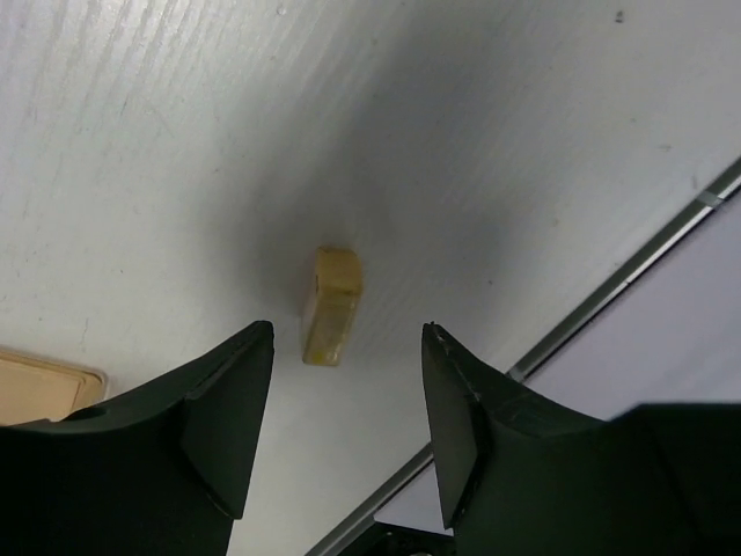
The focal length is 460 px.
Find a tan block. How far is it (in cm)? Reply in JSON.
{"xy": [330, 304], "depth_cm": 13.6}
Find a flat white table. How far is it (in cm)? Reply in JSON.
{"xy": [486, 104], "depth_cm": 12.8}
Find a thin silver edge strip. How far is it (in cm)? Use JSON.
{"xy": [631, 276], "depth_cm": 17.0}
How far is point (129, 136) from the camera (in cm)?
12.2
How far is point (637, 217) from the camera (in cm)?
15.6
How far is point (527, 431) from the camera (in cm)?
6.2
